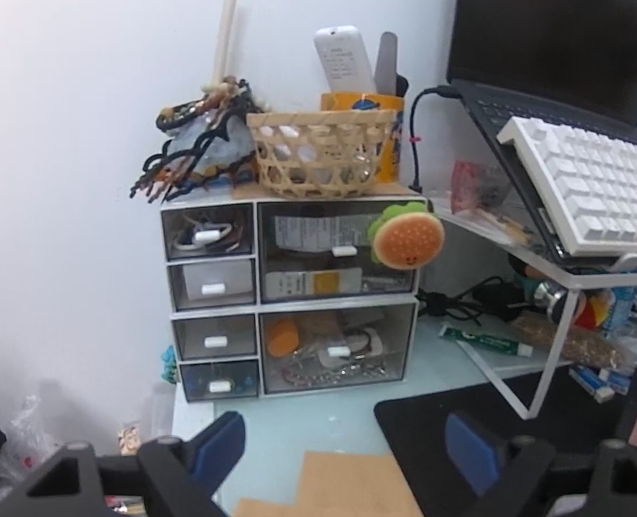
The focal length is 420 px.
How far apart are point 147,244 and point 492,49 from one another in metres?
0.44

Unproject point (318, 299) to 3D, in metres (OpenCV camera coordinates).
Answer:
(0.000, 0.035, 0.354)

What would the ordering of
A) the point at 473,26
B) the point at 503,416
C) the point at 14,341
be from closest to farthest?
1. the point at 503,416
2. the point at 473,26
3. the point at 14,341

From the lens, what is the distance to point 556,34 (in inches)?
15.08

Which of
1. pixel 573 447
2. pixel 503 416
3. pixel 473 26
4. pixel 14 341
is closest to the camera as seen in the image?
pixel 573 447

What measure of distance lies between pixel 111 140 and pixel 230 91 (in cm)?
16.4

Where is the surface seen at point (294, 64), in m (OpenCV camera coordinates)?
(-0.028, -0.212, 0.418)

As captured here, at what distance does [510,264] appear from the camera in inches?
22.68

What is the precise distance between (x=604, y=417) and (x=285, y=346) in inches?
12.72

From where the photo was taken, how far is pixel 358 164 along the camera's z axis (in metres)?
0.30

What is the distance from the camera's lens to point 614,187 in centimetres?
29.3

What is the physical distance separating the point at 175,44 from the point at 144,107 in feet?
0.25

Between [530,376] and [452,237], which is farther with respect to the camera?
[452,237]

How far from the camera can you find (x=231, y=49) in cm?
40.2

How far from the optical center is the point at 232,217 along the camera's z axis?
0.32m

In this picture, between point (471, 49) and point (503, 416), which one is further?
point (471, 49)

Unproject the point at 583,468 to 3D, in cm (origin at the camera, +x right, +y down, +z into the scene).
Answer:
(5.9, 4.5, 7.0)

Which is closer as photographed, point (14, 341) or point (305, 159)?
point (305, 159)

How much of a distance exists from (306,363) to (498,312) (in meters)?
0.29

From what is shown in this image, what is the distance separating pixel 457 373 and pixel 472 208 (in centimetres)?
17.1

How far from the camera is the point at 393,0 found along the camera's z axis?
1.335 feet

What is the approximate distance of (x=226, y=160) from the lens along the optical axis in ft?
1.12

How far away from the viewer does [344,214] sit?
0.34 metres
